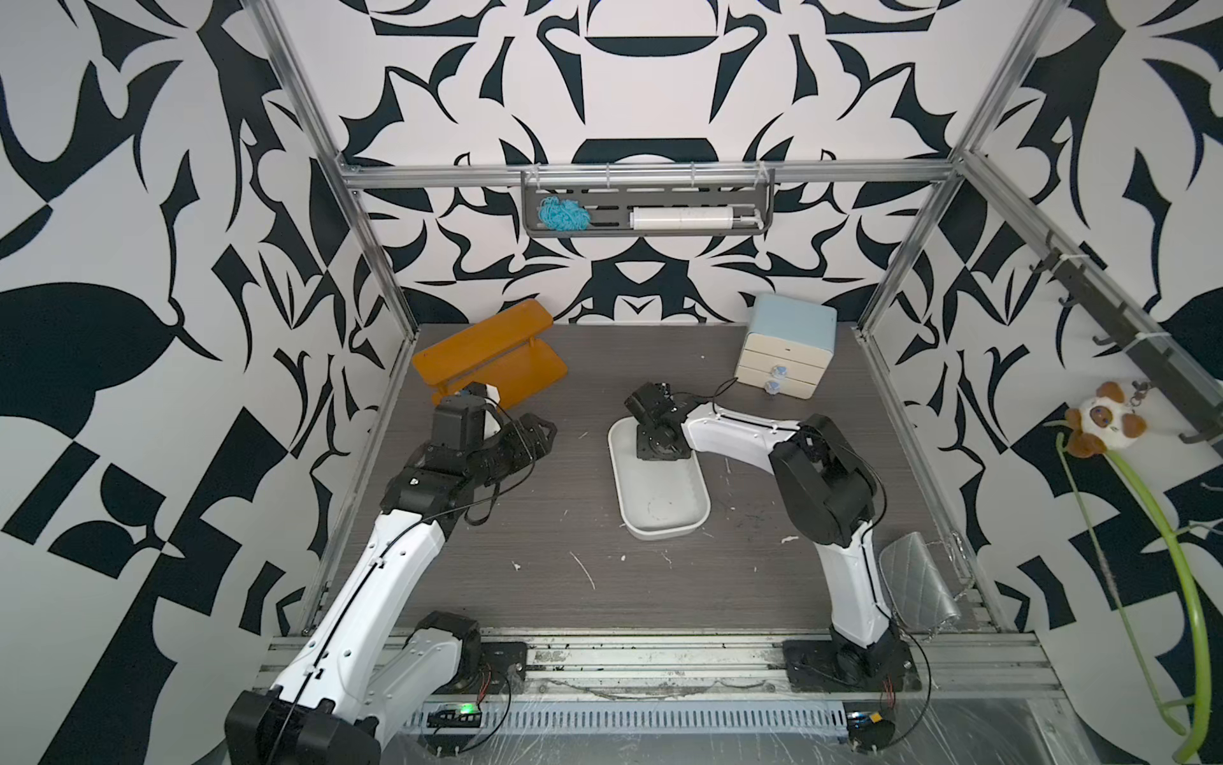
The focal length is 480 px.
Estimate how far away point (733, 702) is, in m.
0.725
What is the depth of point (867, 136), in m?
0.913
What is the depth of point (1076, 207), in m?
0.707
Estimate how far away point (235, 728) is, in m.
0.375
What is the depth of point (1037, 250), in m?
0.737
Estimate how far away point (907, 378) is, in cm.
114.2
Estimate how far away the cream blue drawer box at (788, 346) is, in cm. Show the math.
Real span ≈ 21.0 cm
Opposite edges: (777, 393), (800, 300)
Span in the image = √((800 − 777)² + (393 − 300)²) = 96 px
Distance from the camera = focal length × real span ÷ span in the image = 480 × 21.0 ÷ 96 = 105.0 cm
